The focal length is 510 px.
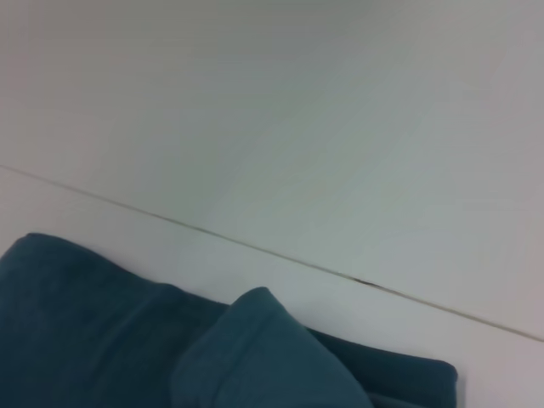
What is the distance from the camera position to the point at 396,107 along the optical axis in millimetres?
473

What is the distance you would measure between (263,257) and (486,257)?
14.9 centimetres

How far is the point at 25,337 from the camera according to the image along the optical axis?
28.2 centimetres

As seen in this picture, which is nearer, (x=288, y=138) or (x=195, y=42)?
(x=288, y=138)

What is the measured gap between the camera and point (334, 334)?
29.4 centimetres

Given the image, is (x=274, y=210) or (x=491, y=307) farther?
(x=274, y=210)

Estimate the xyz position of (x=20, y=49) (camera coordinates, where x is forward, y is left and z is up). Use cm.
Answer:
(50.5, 24.9, 15.2)

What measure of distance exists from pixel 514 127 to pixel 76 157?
0.37 meters

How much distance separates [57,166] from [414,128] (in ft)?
0.96

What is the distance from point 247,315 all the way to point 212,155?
159mm

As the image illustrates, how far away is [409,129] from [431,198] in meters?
0.09

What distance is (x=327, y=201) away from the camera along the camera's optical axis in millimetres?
376

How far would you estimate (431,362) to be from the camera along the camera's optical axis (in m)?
0.28

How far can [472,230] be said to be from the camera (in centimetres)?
36.2

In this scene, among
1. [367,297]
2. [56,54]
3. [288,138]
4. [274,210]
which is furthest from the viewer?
[56,54]

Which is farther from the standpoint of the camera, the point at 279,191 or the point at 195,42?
the point at 195,42

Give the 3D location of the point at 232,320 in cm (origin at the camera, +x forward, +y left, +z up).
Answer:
(28.6, 2.5, -6.4)

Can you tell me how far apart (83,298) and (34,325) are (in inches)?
1.12

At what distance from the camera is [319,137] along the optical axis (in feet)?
1.42

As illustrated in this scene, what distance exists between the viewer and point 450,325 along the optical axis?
0.996ft

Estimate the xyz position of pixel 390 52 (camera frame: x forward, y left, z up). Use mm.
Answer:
(549, -120, 163)

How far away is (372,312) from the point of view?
1.007 ft

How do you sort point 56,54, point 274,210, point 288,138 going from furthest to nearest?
point 56,54, point 288,138, point 274,210
